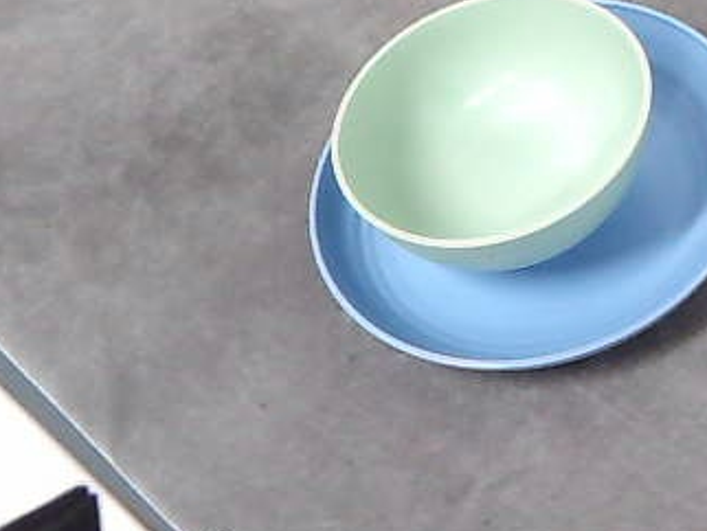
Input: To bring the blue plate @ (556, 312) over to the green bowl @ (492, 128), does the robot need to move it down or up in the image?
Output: up
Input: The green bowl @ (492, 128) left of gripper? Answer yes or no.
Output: no
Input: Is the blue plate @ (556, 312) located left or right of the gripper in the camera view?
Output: right
